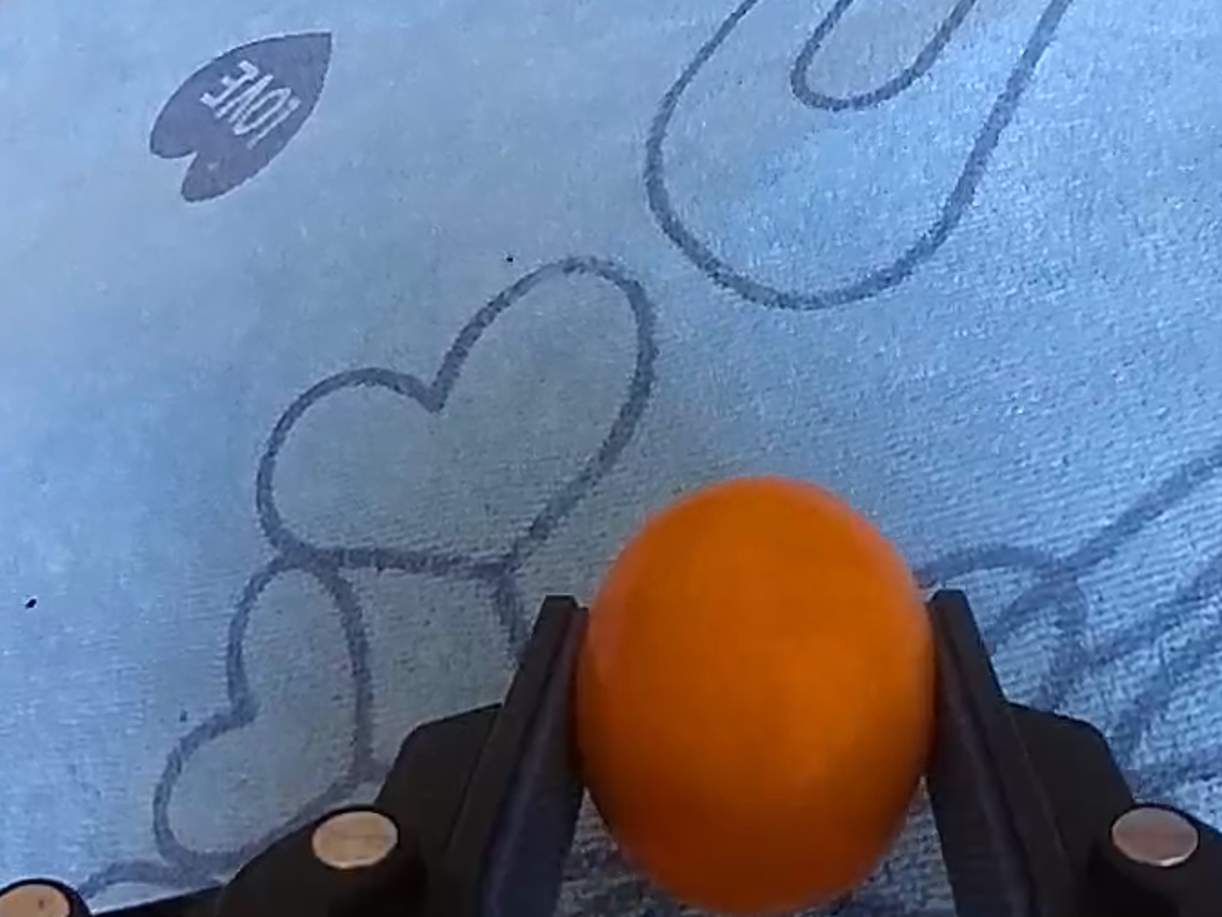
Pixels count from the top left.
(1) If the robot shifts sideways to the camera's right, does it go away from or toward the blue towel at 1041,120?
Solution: toward
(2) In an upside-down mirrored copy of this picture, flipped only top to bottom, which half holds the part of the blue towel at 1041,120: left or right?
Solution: right
